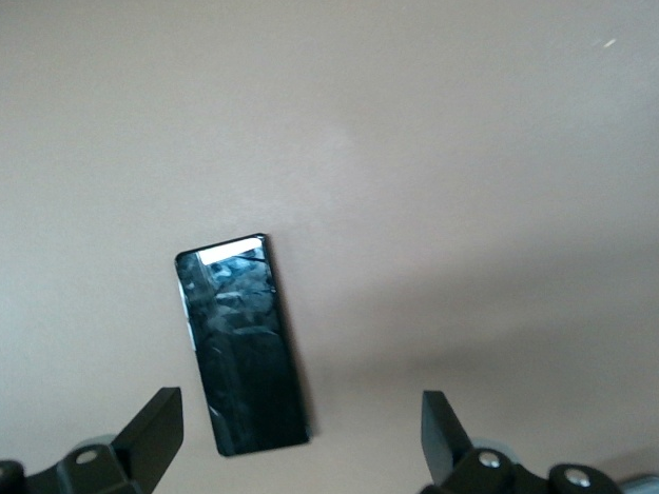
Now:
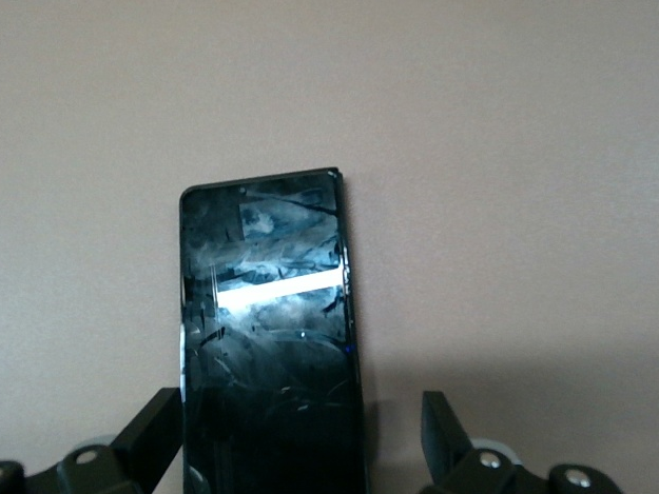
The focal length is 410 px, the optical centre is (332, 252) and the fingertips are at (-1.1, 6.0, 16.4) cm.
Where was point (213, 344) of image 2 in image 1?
[209, 340]
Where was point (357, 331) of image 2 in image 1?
[286, 322]
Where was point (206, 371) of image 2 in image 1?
[208, 354]
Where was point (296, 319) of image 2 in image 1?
[252, 321]
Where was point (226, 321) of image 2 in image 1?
[214, 327]
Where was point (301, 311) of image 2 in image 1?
[253, 317]
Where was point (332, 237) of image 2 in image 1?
[264, 275]
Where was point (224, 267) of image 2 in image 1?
[207, 298]
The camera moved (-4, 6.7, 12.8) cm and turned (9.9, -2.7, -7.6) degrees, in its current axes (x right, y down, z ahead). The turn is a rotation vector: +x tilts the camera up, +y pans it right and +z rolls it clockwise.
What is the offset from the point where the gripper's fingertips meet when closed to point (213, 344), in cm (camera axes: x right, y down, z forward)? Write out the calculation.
In image 1: (209, 340)
Lens distortion: small
Without the rotation = (209, 340) rotated by (-9.9, 2.7, 7.6) degrees = (208, 399)
Disparity in y = 399 - 344 = 55 px
Pixels from centre = 399 - 252 = 147 px
Depth = (focal length × move down - pixels from centre × move ahead) / disparity = (410 × 6.7 - 147 × 12.8) / 55 = (2747 - 1881.6) / 55 = 865.4 / 55 = 15.7 cm
Right of the camera = (x - centre x) × depth / focal length = (213 - 332) × 15.7 / 410 = -4.6 cm
Down from the camera = (y - centre y) × depth / focal length = (344 - 252) × 15.7 / 410 = 3.5 cm
From the fingertips = (right, down, depth) - fingertips = (-4.6, 3.5, 15.7) - (-1.1, 6.0, 16.4) = (-3.5, -2.5, -0.7) cm
Between the fingers? no
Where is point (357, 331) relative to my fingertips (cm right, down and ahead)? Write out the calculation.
In image 1: (286, 322)
Lens distortion: small
Without the rotation = (286, 322) rotated by (-9.9, 2.7, 7.6) degrees = (290, 391)
Disparity in x = 290 - 357 = -67 px
Pixels from centre = 290 - 332 = -42 px
Depth = (focal length × move right - pixels from centre × move ahead) / disparity = (410 × (-4) - (-42) × 12.8) / (-67) = (-1640 - (-537.6)) / (-67) = -1102.4 / (-67) = 16.5 cm
Right of the camera = (x - centre x) × depth / focal length = (357 - 332) × 16.5 / 410 = 1.0 cm
Down from the camera = (y - centre y) × depth / focal length = (331 - 252) × 16.5 / 410 = 3.2 cm
From the fingertips = (right, down, depth) - fingertips = (1.0, 3.2, 16.5) - (-1.1, 6.0, 16.4) = (2.1, -2.8, 0.1) cm
Between the fingers? no
